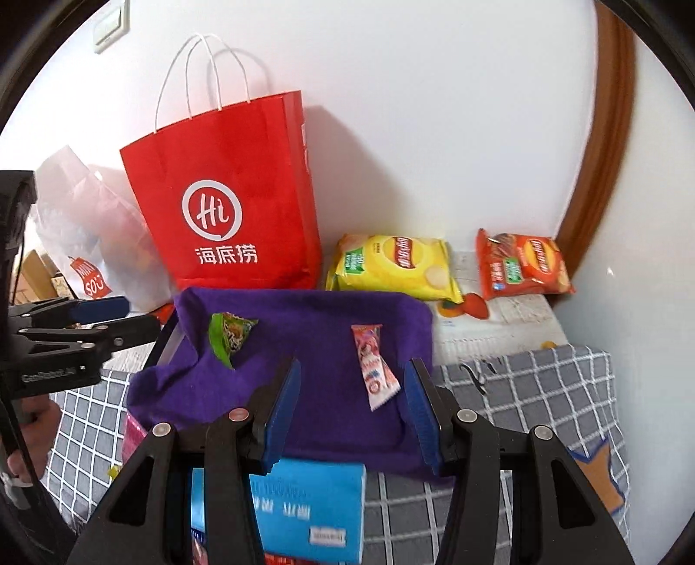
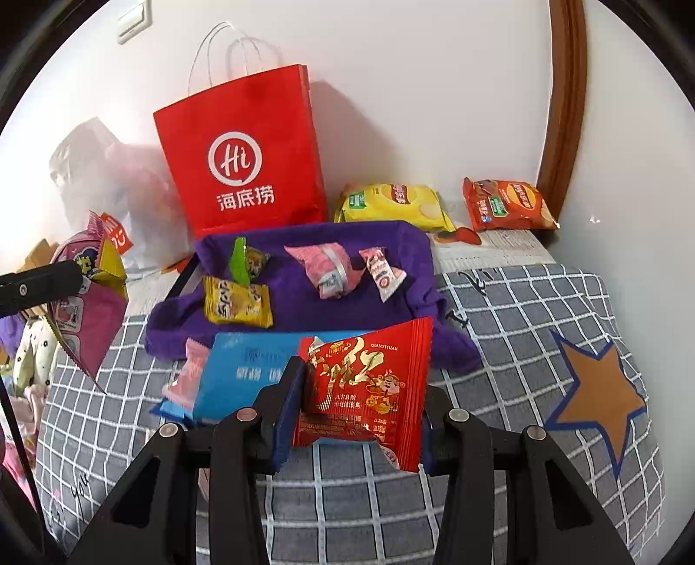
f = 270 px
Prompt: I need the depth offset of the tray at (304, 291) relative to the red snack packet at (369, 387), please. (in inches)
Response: 9.5 inches

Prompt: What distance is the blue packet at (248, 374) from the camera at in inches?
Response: 7.5 inches

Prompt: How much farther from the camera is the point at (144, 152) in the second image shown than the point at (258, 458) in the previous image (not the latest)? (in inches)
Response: 11.1 inches

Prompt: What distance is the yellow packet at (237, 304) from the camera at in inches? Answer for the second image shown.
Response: 10.9 inches

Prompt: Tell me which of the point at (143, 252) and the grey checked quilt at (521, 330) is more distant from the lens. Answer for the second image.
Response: The point at (143, 252)

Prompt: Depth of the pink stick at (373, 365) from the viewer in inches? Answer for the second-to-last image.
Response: 10.7 inches

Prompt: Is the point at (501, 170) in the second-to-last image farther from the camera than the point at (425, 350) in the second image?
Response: Yes

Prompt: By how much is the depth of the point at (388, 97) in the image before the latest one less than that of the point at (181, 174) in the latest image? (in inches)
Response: 1.6 inches

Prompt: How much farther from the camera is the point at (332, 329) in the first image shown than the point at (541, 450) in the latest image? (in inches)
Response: 11.2 inches

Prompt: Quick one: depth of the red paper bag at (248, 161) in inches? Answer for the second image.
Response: 12.7 inches

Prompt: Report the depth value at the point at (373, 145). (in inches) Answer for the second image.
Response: 16.5 inches

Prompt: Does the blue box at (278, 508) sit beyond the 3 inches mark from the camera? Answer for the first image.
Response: Yes

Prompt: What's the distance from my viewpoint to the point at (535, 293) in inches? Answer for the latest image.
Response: 11.8 inches

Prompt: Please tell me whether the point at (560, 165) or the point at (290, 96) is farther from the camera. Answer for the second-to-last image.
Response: The point at (560, 165)

